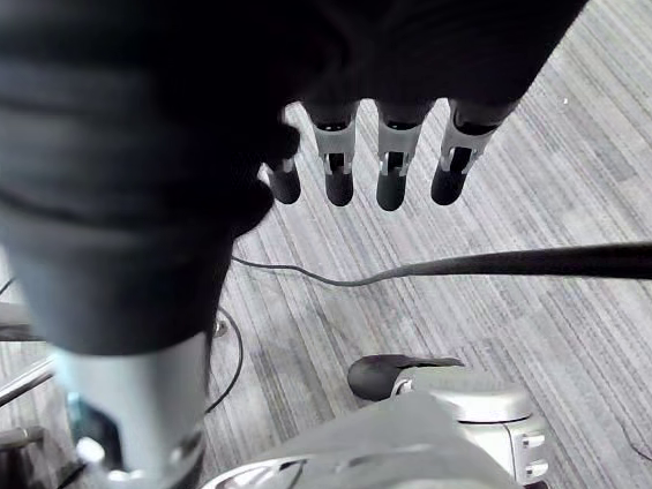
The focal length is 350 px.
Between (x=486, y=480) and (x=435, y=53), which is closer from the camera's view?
(x=435, y=53)

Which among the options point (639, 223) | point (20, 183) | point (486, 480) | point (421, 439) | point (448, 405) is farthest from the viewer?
point (639, 223)

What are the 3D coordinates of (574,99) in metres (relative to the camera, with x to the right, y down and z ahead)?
(0.416, -0.242, 0.593)

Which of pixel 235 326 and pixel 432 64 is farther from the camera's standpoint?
pixel 235 326

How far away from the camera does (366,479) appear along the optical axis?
16.7cm

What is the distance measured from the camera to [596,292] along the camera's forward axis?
0.52 m

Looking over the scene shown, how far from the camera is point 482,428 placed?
0.814 feet

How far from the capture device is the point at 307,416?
0.56 metres

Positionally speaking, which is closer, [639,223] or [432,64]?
[432,64]

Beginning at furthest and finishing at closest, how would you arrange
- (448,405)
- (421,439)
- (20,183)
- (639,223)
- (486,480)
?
(639,223), (448,405), (421,439), (486,480), (20,183)

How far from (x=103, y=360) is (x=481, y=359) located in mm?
566

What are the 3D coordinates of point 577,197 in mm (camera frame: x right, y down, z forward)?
(398, -74, 555)

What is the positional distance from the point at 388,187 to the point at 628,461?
564 millimetres

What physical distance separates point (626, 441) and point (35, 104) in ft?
2.20

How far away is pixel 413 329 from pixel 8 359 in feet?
2.65

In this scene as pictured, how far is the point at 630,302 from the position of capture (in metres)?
0.50

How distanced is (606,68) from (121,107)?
0.79 m

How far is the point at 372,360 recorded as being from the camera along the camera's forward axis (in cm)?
53.6

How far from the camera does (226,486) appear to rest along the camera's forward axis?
0.17m

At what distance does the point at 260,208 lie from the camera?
0.06 meters

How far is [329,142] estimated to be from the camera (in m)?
0.15

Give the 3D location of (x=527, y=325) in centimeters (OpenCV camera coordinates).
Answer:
(30.7, 12.4, 52.7)

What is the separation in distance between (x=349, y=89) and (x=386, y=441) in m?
0.19
